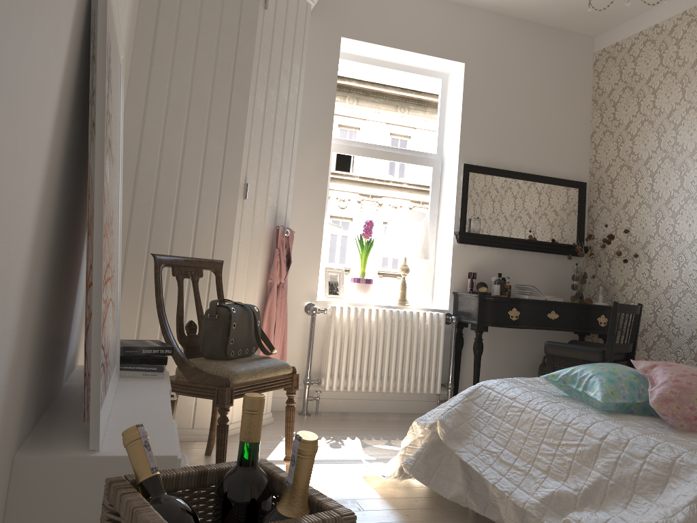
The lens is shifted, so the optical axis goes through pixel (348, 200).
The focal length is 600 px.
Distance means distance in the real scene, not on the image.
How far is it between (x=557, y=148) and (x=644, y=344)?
152 cm

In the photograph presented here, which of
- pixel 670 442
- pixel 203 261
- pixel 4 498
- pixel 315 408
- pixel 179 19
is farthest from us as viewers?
pixel 315 408

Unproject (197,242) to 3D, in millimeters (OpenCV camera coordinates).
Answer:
(-767, 212, 3054)

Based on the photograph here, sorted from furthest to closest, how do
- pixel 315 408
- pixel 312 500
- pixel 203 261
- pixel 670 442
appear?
1. pixel 315 408
2. pixel 203 261
3. pixel 670 442
4. pixel 312 500

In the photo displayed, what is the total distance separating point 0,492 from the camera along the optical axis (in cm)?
115

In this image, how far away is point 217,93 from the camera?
3154 millimetres

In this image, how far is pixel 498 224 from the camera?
434 cm

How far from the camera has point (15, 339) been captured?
43.7 inches

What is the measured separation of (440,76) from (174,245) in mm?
2536

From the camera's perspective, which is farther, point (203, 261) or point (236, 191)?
point (236, 191)

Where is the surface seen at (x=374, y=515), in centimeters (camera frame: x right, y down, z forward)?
(10, 117, 223)

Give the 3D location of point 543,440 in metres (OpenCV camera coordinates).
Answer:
(0.64, 0.78, 1.96)

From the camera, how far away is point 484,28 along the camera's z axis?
4465 mm

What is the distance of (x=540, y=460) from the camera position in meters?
1.92

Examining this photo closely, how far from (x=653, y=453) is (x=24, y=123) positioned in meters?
1.66

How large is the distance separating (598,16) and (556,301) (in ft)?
6.94

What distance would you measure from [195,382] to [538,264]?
9.55 ft

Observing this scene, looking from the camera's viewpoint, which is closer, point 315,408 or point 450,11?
point 315,408

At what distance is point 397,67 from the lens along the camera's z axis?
14.8ft

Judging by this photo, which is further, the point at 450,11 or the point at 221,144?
the point at 450,11

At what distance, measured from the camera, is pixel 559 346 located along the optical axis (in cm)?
351

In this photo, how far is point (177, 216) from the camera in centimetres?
304

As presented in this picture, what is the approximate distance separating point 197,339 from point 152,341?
1.19 feet
